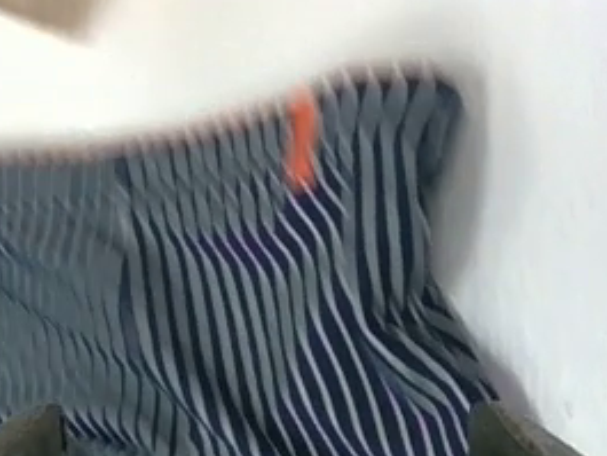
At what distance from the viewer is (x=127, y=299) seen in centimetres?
33.0

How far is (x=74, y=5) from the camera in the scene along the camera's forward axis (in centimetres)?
35.1

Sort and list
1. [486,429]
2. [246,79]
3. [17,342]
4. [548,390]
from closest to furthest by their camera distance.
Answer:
[486,429] → [548,390] → [246,79] → [17,342]

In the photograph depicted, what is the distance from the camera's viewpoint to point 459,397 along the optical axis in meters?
0.271

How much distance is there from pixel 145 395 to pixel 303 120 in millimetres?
104

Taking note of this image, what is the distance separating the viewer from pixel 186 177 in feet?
1.086

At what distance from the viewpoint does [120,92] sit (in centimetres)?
35.2

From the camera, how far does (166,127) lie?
34.1 centimetres

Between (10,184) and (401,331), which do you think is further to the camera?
(10,184)

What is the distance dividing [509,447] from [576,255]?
0.157 meters

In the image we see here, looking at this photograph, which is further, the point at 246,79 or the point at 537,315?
the point at 246,79

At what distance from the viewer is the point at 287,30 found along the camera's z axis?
1.055 feet

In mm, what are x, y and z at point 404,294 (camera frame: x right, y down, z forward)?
(28, 19, 281)

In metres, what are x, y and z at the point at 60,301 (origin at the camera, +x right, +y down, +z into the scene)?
(-0.086, 0.026, 0.345)

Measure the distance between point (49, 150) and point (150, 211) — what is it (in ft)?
0.186

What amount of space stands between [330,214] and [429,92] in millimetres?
45

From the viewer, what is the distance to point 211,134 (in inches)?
13.00

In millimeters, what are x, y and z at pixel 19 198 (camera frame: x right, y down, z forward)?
(-104, -11, 362)

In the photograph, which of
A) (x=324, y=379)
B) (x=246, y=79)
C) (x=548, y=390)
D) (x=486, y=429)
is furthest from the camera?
(x=246, y=79)

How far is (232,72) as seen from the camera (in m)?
0.330

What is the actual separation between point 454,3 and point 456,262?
0.076 metres

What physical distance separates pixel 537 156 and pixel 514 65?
0.089 feet

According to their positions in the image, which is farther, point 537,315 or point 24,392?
point 24,392
